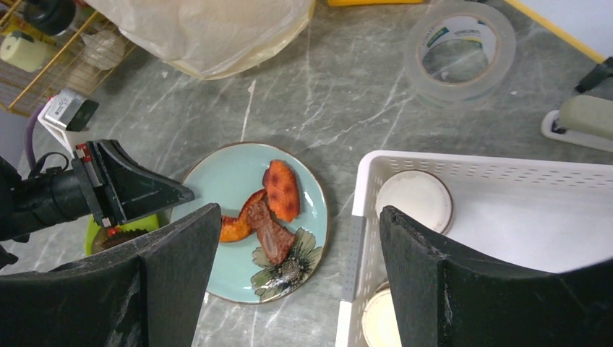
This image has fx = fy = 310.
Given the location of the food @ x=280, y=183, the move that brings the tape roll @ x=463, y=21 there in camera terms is 0.20 m to the left, 0.18 m down and 0.04 m forward.
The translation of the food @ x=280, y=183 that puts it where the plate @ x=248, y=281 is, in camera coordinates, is 0.04 m to the left, 0.12 m down and 0.02 m forward.
